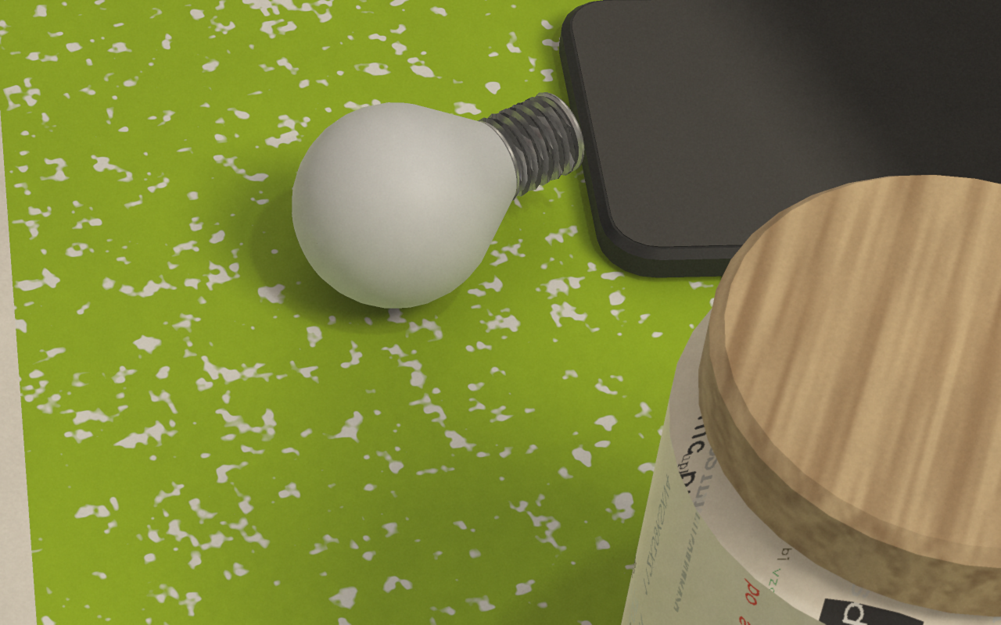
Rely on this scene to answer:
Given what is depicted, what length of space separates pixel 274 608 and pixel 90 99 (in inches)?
5.20

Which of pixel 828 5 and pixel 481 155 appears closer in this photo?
pixel 481 155

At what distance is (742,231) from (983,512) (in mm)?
186

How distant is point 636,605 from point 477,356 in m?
0.113

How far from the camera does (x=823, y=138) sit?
66.9 cm

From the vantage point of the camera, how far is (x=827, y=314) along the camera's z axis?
0.493 meters

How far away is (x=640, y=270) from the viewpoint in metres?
0.646

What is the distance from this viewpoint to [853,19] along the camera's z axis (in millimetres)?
695

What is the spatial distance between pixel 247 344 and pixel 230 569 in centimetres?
5.4

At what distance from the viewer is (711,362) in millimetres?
487

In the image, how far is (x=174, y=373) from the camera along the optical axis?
0.620m

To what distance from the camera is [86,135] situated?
25.99 inches

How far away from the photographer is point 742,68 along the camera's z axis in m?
0.681

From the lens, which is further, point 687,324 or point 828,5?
point 828,5

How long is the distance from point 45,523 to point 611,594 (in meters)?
0.102

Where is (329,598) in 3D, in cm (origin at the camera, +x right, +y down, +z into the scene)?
(-3.0, 5.1, 58.8)

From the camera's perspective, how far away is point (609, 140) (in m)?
0.663

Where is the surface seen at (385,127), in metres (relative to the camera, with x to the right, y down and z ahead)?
(-0.021, -0.034, 0.615)

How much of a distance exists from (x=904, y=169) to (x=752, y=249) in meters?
0.172

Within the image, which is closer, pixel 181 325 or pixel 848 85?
pixel 181 325

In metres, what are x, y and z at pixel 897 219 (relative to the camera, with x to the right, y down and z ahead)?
(0.060, -0.014, 0.508)
